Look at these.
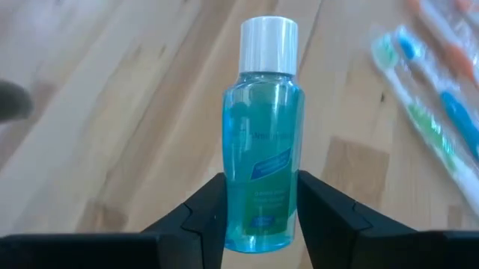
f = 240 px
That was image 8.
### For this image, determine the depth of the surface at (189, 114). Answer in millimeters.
218

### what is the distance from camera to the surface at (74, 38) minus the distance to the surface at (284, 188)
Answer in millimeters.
174

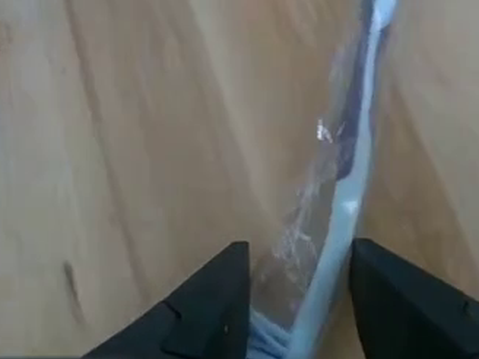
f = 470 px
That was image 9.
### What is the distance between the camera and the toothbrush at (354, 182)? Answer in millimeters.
112

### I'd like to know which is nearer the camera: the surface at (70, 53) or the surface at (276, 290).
surface at (276, 290)

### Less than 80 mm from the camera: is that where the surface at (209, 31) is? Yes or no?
no

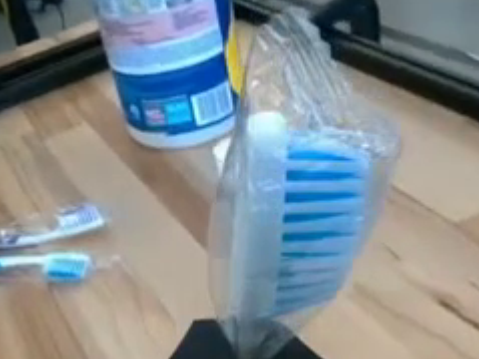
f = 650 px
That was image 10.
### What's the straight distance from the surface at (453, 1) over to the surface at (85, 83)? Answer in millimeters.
2702

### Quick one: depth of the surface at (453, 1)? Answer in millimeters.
3067

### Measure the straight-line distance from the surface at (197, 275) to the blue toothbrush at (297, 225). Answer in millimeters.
323

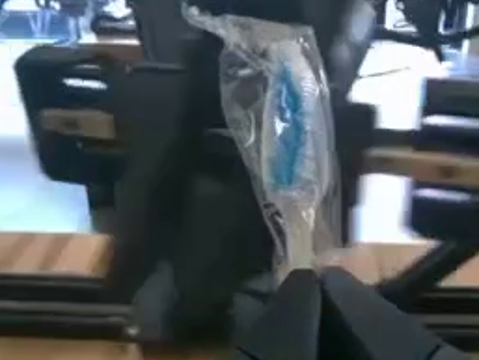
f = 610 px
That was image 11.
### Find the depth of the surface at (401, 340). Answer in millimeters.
74

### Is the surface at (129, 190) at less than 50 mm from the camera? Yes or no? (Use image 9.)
no

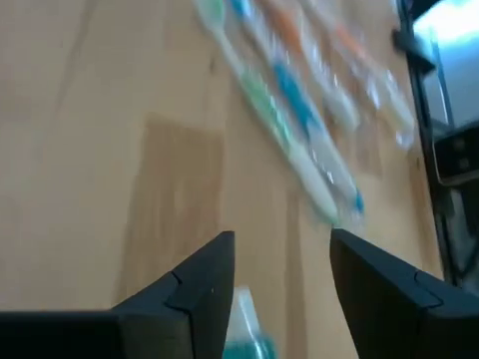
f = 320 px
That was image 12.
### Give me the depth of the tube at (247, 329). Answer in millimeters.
146

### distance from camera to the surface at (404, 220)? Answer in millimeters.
240

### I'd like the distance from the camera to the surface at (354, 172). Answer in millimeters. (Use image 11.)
195

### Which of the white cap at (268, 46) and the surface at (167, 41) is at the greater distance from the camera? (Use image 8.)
surface at (167, 41)

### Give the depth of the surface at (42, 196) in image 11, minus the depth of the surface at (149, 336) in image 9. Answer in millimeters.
2664

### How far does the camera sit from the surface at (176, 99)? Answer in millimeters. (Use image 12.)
194

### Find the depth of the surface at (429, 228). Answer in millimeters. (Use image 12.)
249

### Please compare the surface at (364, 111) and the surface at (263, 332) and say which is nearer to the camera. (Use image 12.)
surface at (263, 332)

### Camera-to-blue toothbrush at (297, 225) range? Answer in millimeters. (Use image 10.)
86

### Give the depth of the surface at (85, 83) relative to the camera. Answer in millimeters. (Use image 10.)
698

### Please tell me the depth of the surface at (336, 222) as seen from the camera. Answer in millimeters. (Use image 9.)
110

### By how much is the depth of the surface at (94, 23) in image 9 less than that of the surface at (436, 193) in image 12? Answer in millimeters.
130

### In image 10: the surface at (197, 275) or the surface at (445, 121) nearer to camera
surface at (197, 275)

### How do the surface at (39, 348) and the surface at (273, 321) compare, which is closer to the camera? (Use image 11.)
surface at (273, 321)

